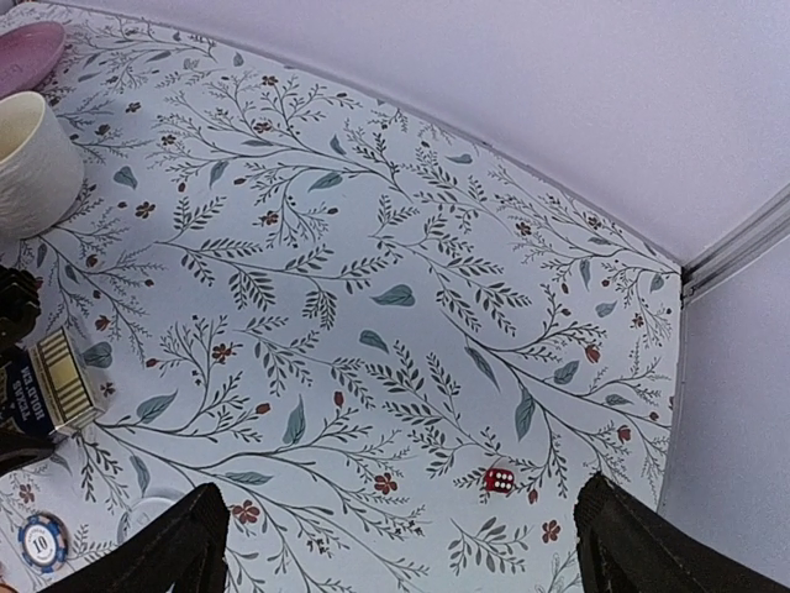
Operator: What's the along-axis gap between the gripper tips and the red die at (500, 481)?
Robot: about 0.113 m
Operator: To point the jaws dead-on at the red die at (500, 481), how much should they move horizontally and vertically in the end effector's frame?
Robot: right by 0.067 m, down by 0.131 m
